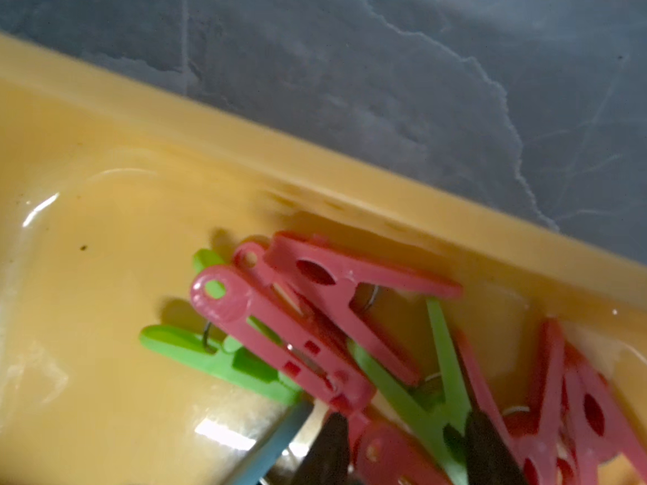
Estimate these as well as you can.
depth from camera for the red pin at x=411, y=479 102mm
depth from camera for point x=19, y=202 126mm
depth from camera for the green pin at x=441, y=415 101mm
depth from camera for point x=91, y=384 135mm
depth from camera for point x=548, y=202 105mm
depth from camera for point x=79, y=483 139mm
